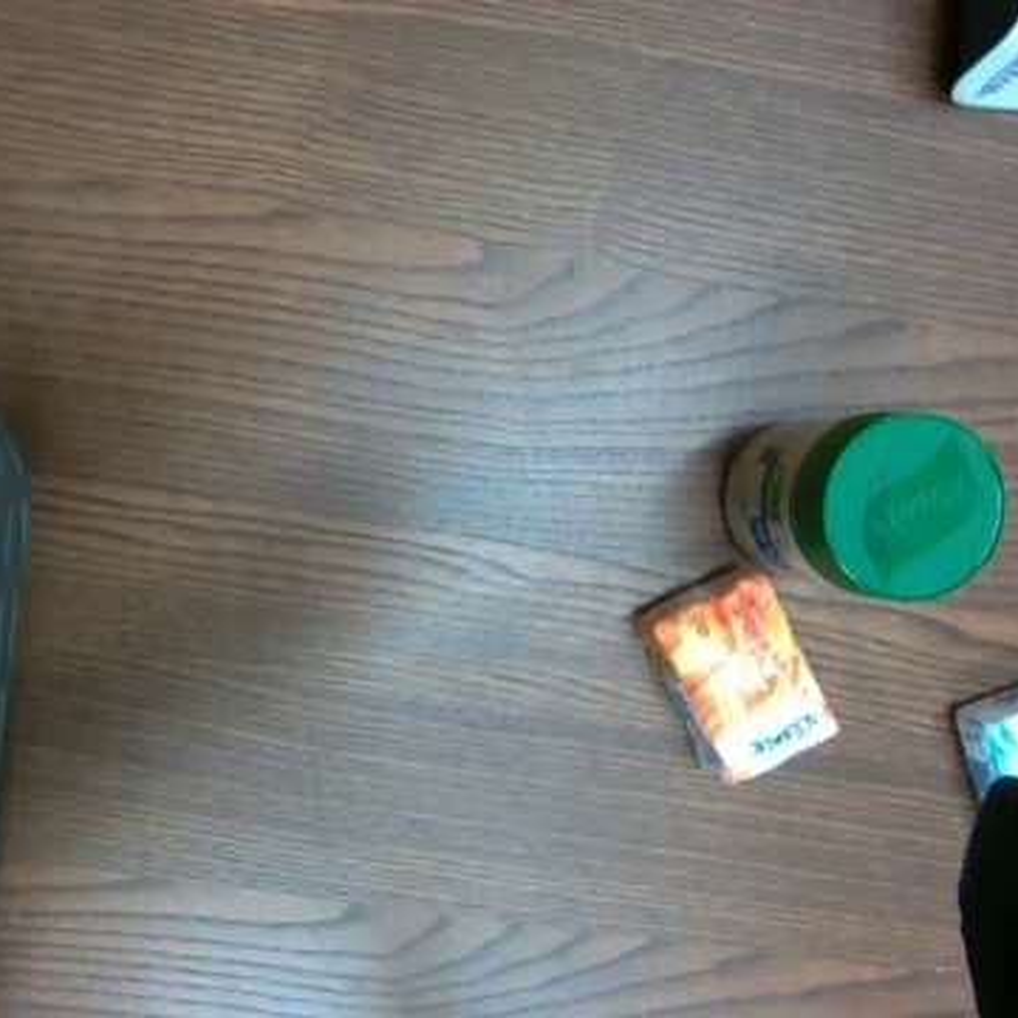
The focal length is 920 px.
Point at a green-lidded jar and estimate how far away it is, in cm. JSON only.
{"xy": [866, 496], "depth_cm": 30.9}
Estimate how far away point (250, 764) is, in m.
0.387
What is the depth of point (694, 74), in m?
0.382
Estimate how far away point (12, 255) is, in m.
0.370
